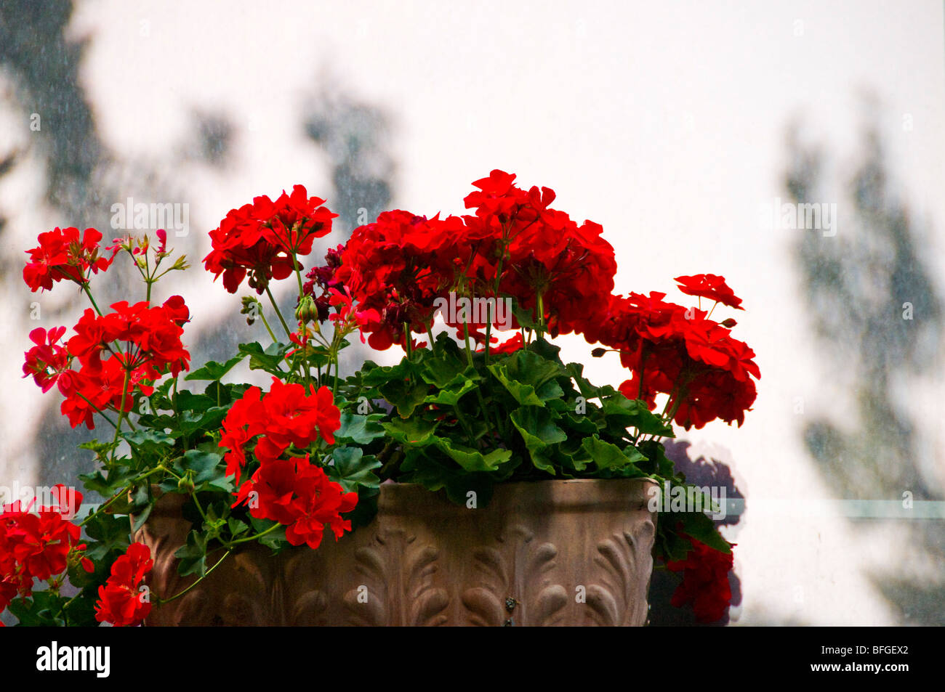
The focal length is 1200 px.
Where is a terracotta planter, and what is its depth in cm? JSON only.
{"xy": [435, 563], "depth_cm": 90.8}
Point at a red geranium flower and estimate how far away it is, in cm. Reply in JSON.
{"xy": [680, 358], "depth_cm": 102.5}
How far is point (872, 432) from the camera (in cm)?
125.8
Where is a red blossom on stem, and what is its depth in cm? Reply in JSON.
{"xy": [65, 258], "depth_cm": 96.1}
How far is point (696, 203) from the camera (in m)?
1.288
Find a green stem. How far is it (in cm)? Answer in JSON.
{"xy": [120, 414], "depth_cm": 92.7}
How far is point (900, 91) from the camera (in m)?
1.303
